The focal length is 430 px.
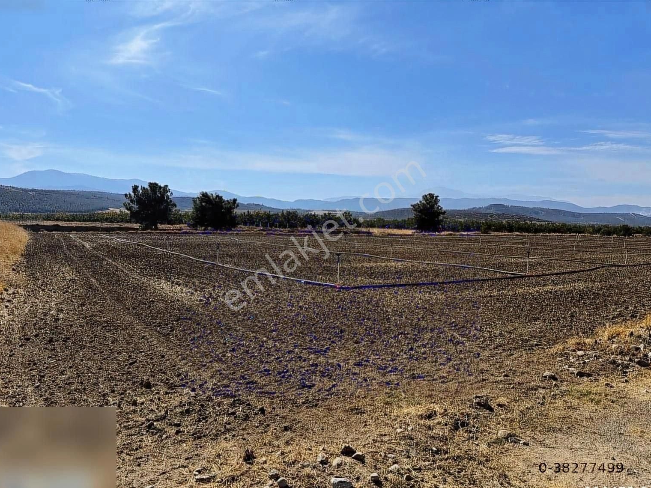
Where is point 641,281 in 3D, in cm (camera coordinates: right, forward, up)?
(1194, 1603, -142)

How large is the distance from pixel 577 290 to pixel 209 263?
1551cm

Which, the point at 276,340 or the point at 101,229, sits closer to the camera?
the point at 276,340

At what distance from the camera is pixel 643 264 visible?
2201 cm

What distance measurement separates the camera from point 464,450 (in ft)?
12.8

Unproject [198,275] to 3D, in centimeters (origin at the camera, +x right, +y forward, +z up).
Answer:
(-495, 1678, -122)

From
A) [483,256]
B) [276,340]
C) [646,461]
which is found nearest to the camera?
[646,461]

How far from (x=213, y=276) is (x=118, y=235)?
33.6 m

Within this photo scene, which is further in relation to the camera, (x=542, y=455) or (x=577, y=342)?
(x=577, y=342)

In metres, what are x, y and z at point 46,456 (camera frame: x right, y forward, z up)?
(-0.70, 1.09, -0.53)

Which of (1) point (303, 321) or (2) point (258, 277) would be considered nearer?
(1) point (303, 321)

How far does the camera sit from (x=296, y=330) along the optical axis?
8.80 meters

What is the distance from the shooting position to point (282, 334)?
8503 millimetres

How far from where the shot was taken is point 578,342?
299 inches

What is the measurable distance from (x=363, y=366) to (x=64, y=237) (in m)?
40.4

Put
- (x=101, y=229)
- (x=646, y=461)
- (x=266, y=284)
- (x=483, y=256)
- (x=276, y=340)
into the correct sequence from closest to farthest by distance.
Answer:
(x=646, y=461) → (x=276, y=340) → (x=266, y=284) → (x=483, y=256) → (x=101, y=229)

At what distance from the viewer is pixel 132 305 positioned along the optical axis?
11060mm

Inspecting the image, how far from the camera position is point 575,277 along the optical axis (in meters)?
17.2

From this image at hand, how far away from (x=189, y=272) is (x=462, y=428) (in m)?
14.9

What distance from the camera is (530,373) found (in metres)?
6.23

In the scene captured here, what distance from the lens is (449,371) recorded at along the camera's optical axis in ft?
21.1

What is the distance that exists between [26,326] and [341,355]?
21.6 ft

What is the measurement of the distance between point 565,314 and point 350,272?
933cm
